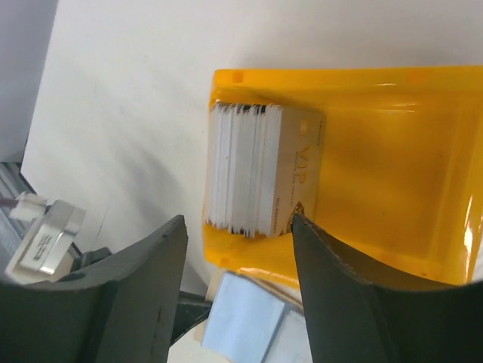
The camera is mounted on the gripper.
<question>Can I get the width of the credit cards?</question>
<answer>3.3 inches</answer>
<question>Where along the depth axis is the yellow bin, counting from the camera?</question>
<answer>7.8 inches</answer>
